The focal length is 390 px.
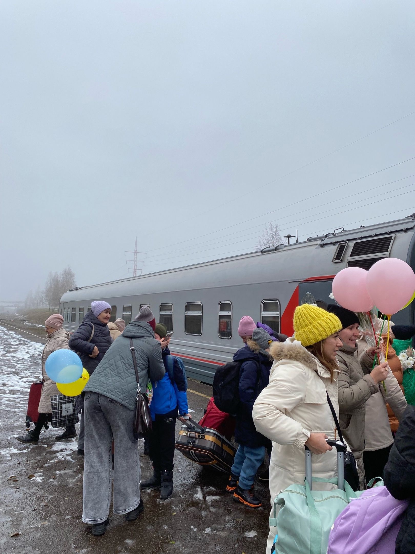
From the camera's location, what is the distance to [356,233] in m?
7.01

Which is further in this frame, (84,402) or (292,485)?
(84,402)

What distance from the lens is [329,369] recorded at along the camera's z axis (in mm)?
2523

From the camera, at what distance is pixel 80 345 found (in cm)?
533

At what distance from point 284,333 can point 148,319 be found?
4.03 m

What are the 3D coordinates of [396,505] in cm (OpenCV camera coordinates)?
(72, 88, 150)

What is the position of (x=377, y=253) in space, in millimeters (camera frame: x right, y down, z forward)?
(2722, -383, 6246)

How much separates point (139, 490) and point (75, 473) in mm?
1374

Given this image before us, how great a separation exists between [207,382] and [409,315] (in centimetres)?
564

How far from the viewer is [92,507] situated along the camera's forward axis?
3.46 meters

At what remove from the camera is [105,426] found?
352 centimetres

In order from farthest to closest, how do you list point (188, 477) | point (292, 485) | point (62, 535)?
1. point (188, 477)
2. point (62, 535)
3. point (292, 485)

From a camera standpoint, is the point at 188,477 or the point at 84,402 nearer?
the point at 84,402

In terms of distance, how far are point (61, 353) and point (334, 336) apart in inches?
135

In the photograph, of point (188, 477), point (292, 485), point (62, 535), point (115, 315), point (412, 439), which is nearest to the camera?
point (412, 439)

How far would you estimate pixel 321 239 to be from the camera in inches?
306

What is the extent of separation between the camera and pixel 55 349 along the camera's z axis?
19.2 ft

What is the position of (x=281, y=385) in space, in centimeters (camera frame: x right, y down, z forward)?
(44, 65, 232)

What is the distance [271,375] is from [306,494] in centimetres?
67

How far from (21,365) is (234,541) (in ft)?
39.0

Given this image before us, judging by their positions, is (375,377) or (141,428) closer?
(375,377)

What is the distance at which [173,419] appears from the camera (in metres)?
4.21

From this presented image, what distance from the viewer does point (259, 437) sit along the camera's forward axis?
3.92 meters
